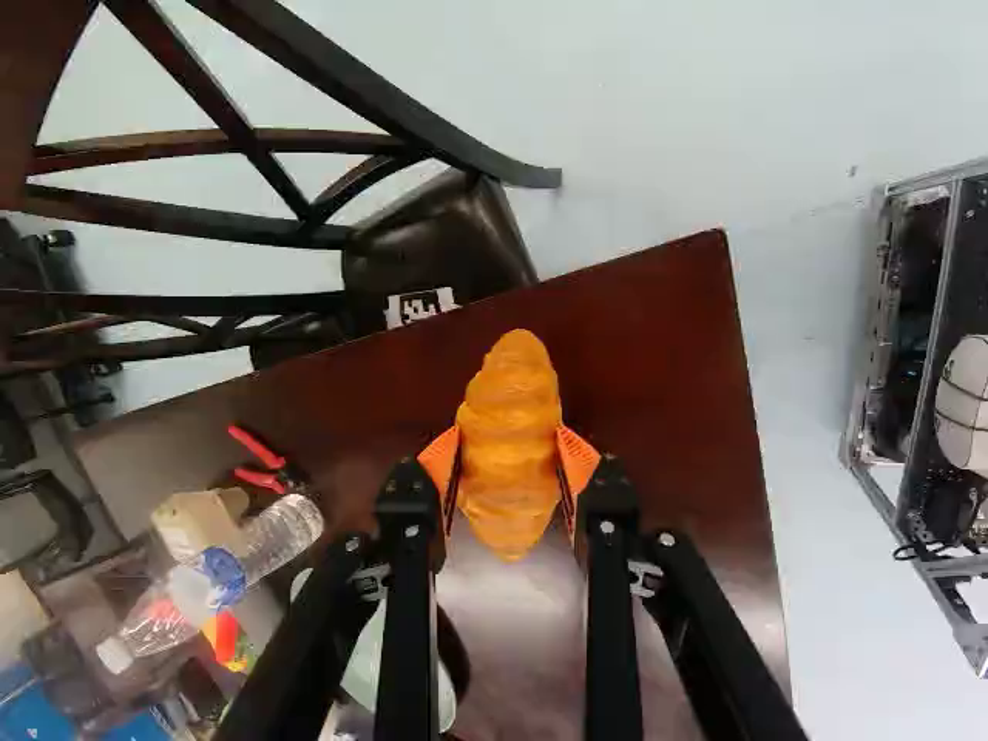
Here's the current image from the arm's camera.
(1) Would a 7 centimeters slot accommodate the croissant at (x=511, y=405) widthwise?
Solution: Yes
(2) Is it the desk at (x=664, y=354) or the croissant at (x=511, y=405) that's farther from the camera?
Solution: The desk
